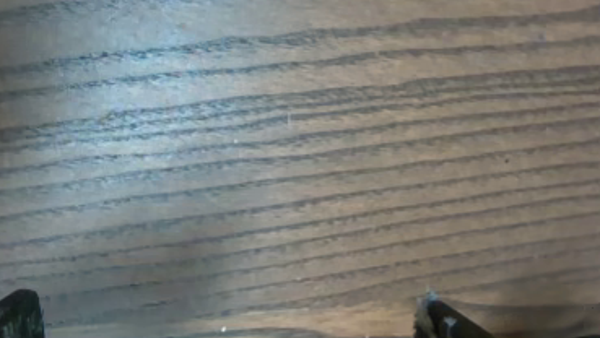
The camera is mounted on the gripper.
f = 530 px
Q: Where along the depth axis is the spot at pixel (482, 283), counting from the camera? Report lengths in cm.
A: 21.6
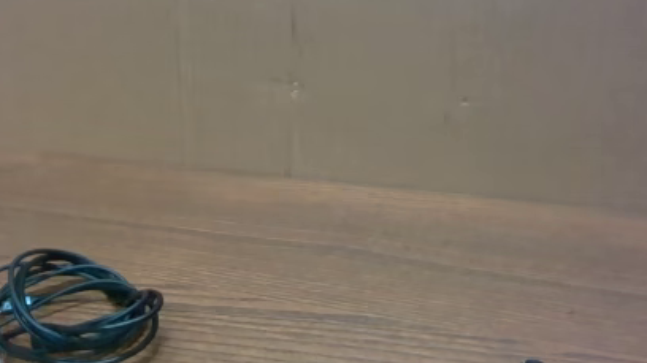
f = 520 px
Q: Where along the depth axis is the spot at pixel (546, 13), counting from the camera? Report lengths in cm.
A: 54.0
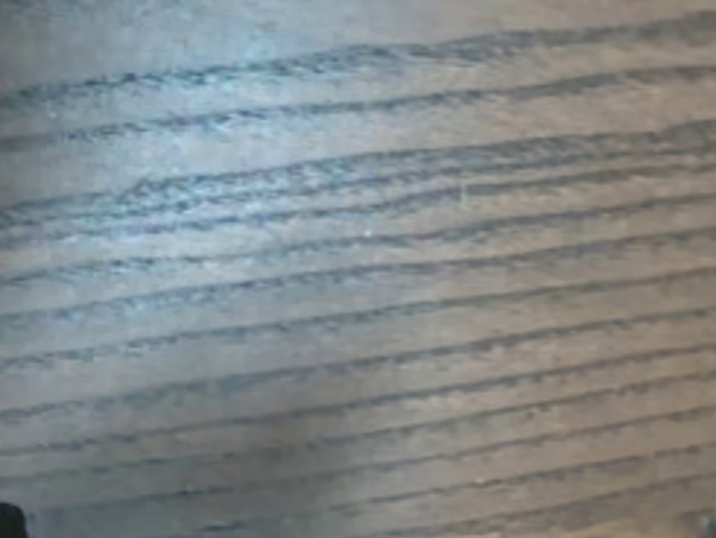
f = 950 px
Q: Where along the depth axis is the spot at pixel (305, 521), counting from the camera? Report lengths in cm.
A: 16.2
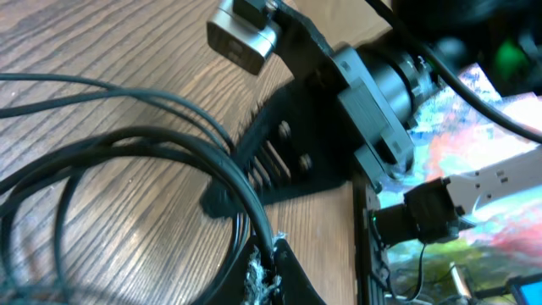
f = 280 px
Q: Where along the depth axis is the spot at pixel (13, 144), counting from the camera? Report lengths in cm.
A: 15.0
